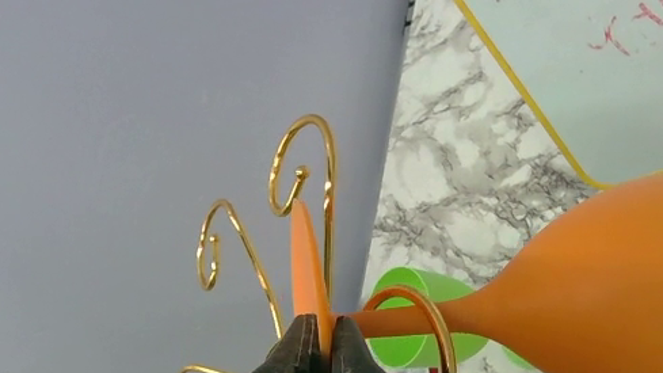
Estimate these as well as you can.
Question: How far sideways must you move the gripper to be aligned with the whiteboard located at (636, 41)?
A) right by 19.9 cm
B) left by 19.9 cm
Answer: A

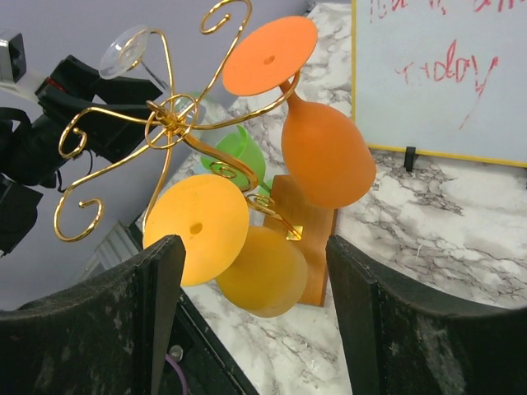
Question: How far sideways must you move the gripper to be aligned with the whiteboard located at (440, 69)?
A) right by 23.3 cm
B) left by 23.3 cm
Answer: A

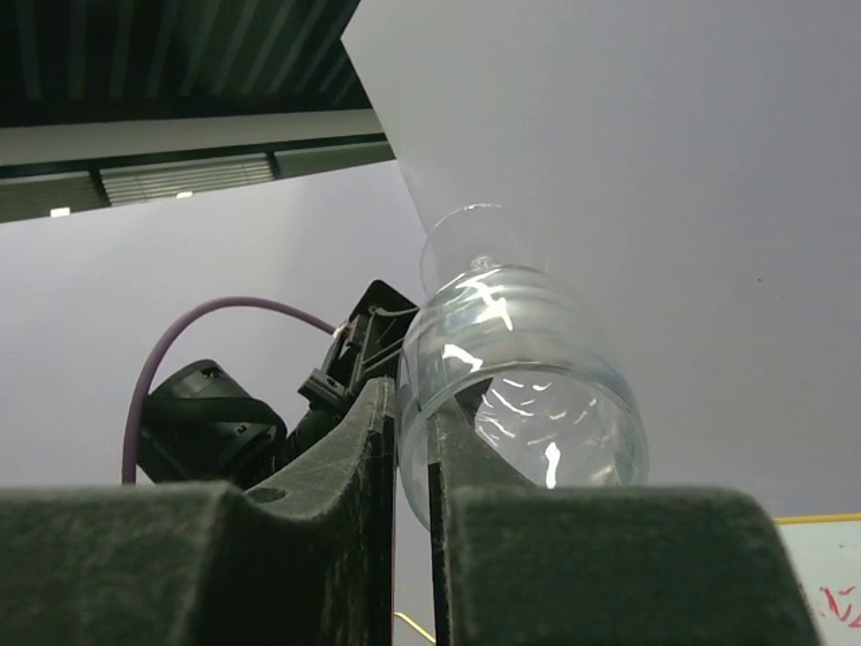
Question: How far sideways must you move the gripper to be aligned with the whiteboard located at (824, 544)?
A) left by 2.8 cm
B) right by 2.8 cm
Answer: B

